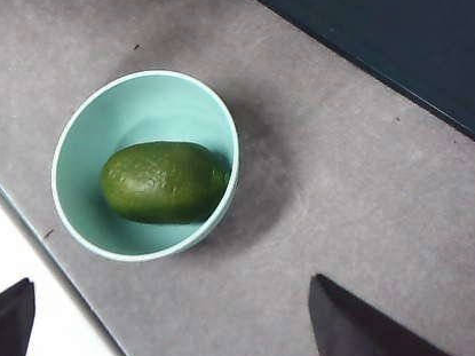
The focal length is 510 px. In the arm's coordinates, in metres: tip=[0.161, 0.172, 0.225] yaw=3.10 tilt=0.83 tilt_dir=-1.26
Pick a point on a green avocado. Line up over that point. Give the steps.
Green avocado: pixel (156, 182)
Where the gripper would land: (294, 349)
Error right in the image ≈ -0.065 m
Error up in the image ≈ 0.090 m
Image right, in the arm's axes = (cos(yaw), sin(yaw)) = (cos(3.10), sin(3.10)) = (-0.999, 0.042)
Image up, in the arm's axes = (-sin(yaw), cos(yaw)) = (-0.042, -0.999)
Move = error right * image right + error up * image up = -0.065 * (-0.999, 0.042) + 0.090 * (-0.042, -0.999) = (0.061, -0.093) m
Goal = tip + move = (0.161, 0.172) + (0.061, -0.093) = (0.222, 0.079) m
Length of the move = sqrt(0.061^2 + (-0.093)^2) = 0.111 m
Lined up already (within 0.02 m)? 0.111 >= 0.02, so no
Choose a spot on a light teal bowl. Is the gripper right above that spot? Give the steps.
Light teal bowl: pixel (148, 107)
Where the gripper would land: (294, 349)
Error right in the image ≈ -0.081 m
Error up in the image ≈ 0.156 m
Image right, in the arm's axes = (cos(yaw), sin(yaw)) = (cos(3.10), sin(3.10)) = (-0.999, 0.042)
Image up, in the arm's axes = (-sin(yaw), cos(yaw)) = (-0.042, -0.999)
Move = error right * image right + error up * image up = -0.081 * (-0.999, 0.042) + 0.156 * (-0.042, -0.999) = (0.074, -0.159) m
Goal = tip + move = (0.161, 0.172) + (0.074, -0.159) = (0.235, 0.013) m
Length of the move = sqrt(0.074^2 + (-0.159)^2) = 0.175 m
Lined up (within 0.02 m)? 0.175 >= 0.02, so no
